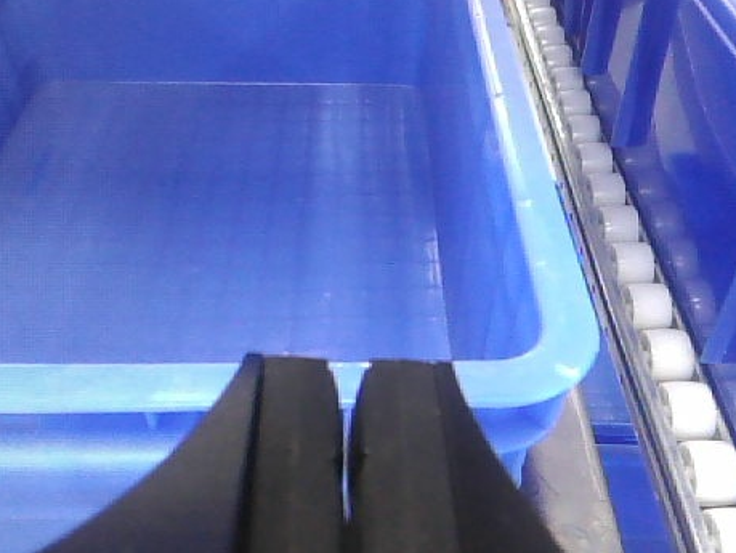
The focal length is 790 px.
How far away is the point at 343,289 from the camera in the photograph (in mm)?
447

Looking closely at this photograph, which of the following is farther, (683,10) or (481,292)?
(683,10)

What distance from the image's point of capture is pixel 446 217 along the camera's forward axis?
0.444 m

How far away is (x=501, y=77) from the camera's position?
32.3cm

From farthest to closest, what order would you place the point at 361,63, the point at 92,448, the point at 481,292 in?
the point at 361,63 → the point at 481,292 → the point at 92,448

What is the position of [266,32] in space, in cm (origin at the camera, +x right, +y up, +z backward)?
(-7.5, 18.1, -57.7)

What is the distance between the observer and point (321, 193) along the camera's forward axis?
51.1 cm

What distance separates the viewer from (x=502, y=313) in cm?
28.2

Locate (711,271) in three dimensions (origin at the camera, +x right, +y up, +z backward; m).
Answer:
(0.174, 0.003, -0.415)

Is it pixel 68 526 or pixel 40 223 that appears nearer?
pixel 68 526

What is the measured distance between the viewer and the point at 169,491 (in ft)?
0.275

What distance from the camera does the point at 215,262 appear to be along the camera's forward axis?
1.518 ft

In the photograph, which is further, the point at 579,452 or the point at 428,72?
the point at 428,72

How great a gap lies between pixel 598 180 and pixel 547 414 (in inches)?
14.06

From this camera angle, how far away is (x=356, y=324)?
428 mm

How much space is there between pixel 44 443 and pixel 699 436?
1.054ft

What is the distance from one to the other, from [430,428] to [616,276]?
0.414 metres

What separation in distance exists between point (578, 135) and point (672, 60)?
0.444 ft

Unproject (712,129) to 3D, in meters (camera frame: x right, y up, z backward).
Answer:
(0.169, 0.073, -0.399)

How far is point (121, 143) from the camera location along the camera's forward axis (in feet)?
1.793

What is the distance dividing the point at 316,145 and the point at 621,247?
211mm

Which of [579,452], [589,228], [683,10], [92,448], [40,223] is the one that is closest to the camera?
[92,448]

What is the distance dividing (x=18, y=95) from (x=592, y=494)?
18.37 inches
